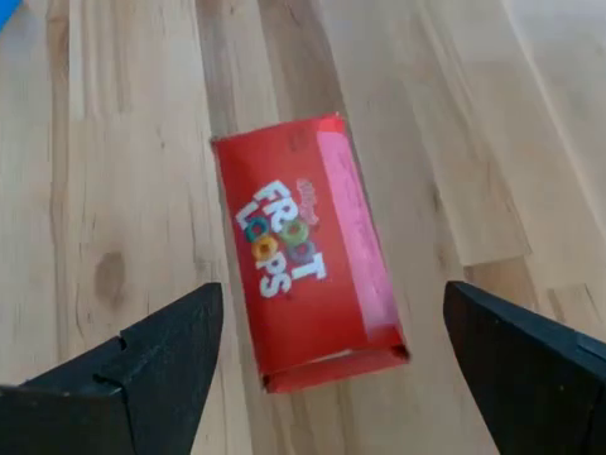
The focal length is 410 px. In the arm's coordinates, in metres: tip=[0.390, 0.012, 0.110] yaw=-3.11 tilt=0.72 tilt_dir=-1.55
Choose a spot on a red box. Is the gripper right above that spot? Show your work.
Red box: pixel (311, 250)
Where the gripper would land: (339, 298)
Offset right in the image ≈ -0.008 m
Offset up in the image ≈ 0.010 m
Image right, in the arm's axes = (cos(yaw), sin(yaw)) = (cos(-3.11), sin(-3.11)) = (-1.000, -0.032)
Image up, in the arm's axes = (-sin(yaw), cos(yaw)) = (0.032, -1.000)
Move = offset right × image right + offset up × image up = -0.008 × (-1.000, -0.032) + 0.010 × (0.032, -1.000) = (0.008, -0.010) m
Goal = tip + move = (0.390, 0.012) + (0.008, -0.010) = (0.398, 0.002) m
Distance to move = √(0.008² + (-0.010)²) = 0.013 m
Lined up (within 0.02 m)? 0.013 < 0.02, so yes
